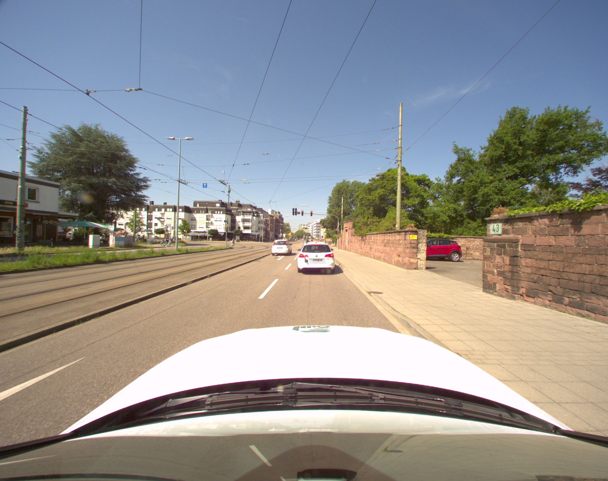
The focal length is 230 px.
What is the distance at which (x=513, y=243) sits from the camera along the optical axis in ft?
18.4

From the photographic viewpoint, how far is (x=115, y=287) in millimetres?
7084

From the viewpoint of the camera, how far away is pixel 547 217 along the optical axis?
4842mm

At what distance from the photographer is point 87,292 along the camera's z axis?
248 inches

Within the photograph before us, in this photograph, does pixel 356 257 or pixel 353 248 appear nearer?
pixel 356 257

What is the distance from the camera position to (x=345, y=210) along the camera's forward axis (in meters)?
48.1

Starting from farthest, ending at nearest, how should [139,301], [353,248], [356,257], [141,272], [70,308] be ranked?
[353,248] > [356,257] > [141,272] > [139,301] > [70,308]

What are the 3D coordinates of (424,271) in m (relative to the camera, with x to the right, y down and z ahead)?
(5.40, 1.47, 10.60)

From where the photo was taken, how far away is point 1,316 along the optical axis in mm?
4390

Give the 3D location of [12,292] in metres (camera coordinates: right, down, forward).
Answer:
(-7.87, 1.40, 6.05)

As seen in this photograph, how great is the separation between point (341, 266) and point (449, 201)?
26527 mm

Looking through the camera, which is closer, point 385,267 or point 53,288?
point 53,288

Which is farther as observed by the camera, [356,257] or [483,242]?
[356,257]

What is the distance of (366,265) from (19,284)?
44.4ft

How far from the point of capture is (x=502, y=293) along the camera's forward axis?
232 inches

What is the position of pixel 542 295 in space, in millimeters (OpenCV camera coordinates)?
(5076, 1200, 4930)

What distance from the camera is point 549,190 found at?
22.9m

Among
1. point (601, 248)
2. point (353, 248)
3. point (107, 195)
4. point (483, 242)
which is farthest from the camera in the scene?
point (107, 195)

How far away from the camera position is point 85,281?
771 cm

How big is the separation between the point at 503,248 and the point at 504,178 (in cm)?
2950

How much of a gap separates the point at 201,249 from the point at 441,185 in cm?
3386

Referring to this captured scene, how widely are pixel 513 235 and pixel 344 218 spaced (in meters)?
36.8

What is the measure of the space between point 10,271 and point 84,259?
3018 millimetres
